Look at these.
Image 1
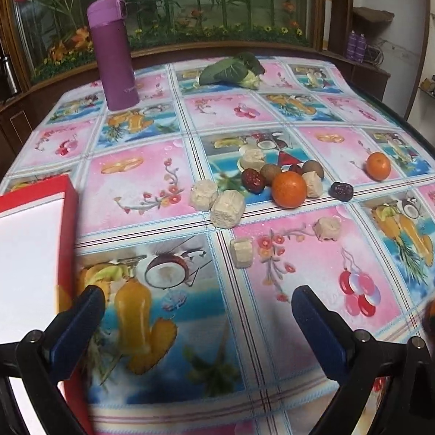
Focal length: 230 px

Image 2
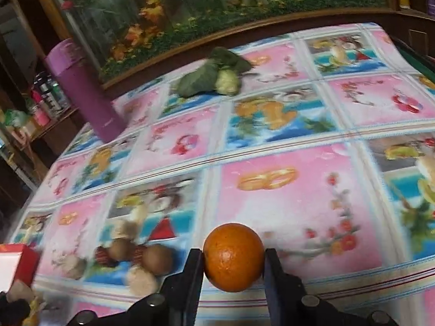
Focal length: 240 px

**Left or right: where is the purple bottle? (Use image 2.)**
left

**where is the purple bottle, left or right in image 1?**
left

